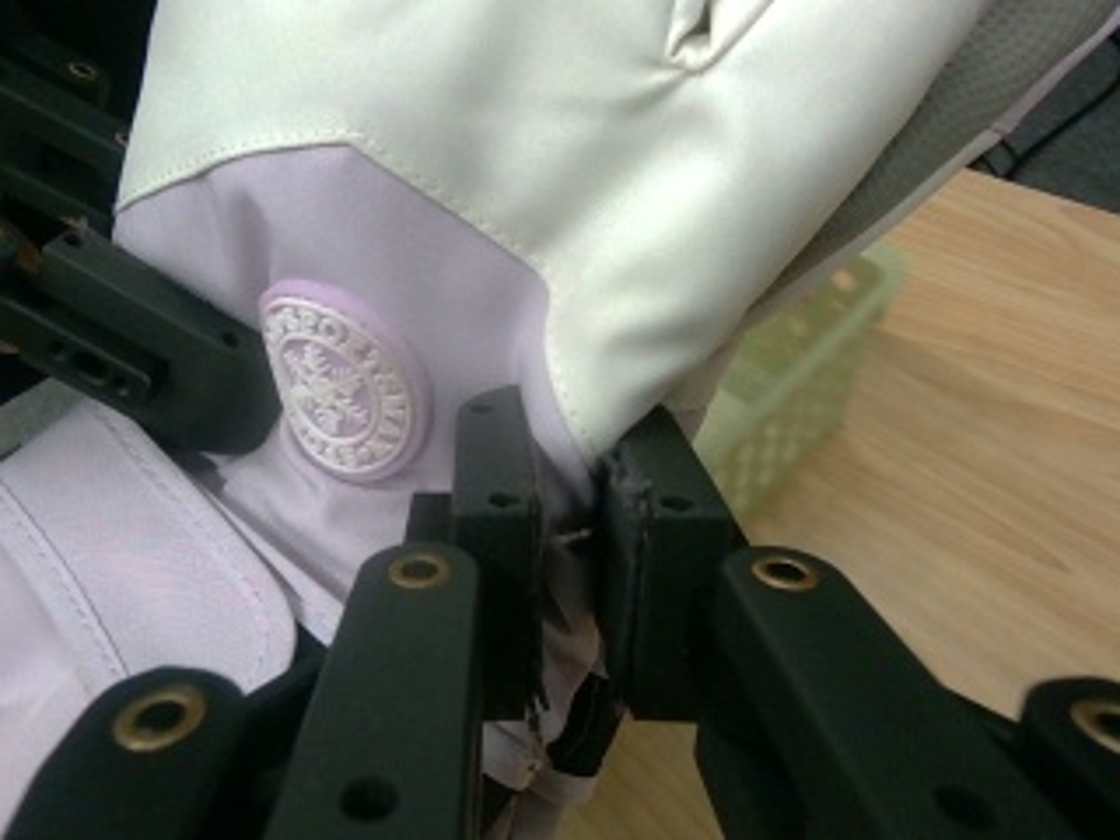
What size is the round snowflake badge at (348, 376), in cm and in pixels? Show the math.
True size ≈ 2.5 cm
Edges: (324, 284), (376, 477)
Apparent size = √((376 - 324)² + (477 - 284)²) = 200 px
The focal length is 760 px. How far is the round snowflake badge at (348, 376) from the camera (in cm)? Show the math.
Depth = focal length × true size / apparent size = 760 × 2.5 / 200 = 9.5 cm
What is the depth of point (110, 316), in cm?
9.6
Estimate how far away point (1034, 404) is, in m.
0.31
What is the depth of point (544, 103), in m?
0.08
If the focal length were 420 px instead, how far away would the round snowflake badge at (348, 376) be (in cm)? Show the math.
Depth = focal length × true size / apparent size = 420 × 2.5 / 200 = 5.2 cm
